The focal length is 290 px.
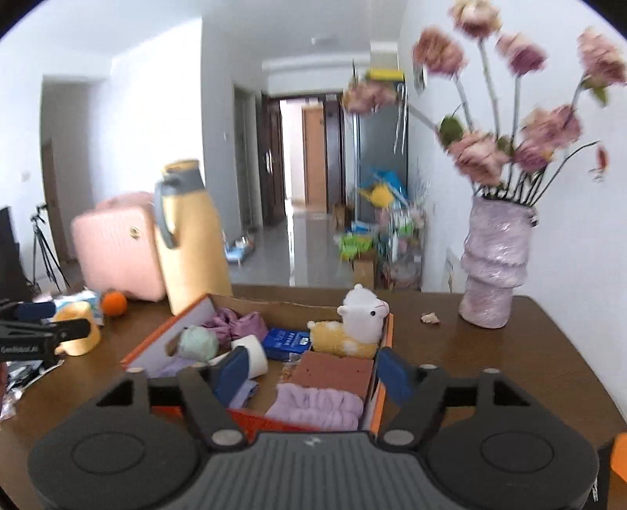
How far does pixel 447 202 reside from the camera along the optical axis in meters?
1.445

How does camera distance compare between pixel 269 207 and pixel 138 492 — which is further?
pixel 269 207

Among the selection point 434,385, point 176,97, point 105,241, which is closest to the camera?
point 434,385

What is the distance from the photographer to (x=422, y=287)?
2063 mm

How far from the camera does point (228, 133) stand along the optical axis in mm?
3012

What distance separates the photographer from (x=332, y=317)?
1.484 ft

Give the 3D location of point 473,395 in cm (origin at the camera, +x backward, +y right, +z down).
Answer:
(-8.4, 5.4, 3.9)

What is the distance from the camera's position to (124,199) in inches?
22.86

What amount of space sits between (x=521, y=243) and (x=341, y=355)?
0.356 m

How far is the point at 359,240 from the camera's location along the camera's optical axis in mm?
2785

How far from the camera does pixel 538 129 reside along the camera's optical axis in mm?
260

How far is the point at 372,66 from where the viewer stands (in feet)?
9.370

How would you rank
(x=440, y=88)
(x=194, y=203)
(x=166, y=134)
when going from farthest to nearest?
(x=166, y=134), (x=440, y=88), (x=194, y=203)

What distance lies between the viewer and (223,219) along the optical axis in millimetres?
3158

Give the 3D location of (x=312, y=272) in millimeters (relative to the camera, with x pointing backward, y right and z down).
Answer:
(-2783, -20, -87)

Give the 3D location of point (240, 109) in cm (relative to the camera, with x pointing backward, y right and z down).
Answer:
(-328.7, -96.8, -227.0)

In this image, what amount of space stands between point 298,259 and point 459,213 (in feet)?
6.694

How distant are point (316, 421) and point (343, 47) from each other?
4419 mm

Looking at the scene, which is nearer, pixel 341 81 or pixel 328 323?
pixel 328 323

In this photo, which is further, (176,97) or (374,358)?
(176,97)

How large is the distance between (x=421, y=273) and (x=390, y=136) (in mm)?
1525

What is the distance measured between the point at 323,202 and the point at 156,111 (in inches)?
124.96

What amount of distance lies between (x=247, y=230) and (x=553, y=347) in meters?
3.828
